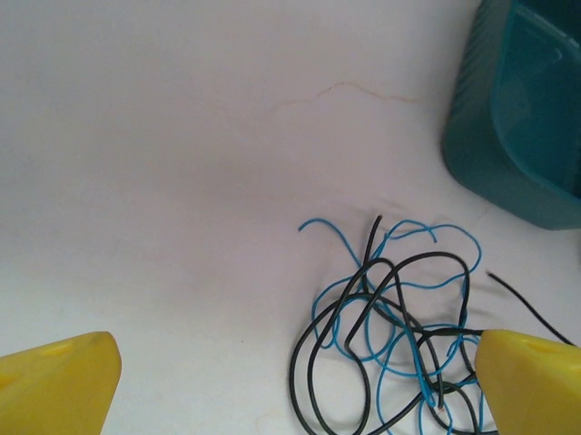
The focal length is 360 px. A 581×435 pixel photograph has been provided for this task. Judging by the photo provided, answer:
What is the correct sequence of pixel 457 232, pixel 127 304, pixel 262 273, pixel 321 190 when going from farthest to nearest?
pixel 457 232 → pixel 321 190 → pixel 262 273 → pixel 127 304

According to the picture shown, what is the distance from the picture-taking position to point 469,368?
0.841 ft

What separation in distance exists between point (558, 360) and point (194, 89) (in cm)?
24.0

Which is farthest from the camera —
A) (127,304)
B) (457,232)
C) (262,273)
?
(457,232)

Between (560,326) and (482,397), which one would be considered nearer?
(482,397)

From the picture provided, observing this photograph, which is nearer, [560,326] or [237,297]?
[237,297]

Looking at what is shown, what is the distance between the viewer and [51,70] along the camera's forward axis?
21.9cm

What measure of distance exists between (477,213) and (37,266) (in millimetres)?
309

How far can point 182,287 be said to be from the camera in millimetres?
214

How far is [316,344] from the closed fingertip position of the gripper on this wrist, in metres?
0.124

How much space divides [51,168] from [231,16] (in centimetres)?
16.4

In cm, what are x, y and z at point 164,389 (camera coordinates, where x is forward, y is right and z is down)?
(20.0, -7.1, 9.7)

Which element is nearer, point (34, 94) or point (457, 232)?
point (34, 94)

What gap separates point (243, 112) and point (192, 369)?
0.169m

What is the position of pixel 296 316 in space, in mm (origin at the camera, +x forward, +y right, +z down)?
(230, 3, 64)

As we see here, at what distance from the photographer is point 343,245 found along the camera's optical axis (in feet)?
0.822

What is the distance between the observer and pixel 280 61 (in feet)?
0.878

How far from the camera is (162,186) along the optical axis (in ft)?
0.733

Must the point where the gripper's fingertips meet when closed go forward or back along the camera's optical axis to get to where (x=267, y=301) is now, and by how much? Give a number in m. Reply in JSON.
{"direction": "forward", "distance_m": 0.134}

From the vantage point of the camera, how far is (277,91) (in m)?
0.261

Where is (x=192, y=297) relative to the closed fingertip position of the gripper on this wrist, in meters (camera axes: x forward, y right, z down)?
(0.121, -0.061, 0.014)

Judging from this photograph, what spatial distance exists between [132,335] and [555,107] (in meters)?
0.409

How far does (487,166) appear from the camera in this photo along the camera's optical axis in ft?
0.795

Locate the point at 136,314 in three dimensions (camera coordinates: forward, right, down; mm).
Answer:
(204, -89, 56)

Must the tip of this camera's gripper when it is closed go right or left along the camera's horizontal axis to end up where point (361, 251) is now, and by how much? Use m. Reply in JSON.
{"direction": "right", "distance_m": 0.049}

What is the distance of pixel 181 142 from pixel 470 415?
271mm

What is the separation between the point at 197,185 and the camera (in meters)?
0.230
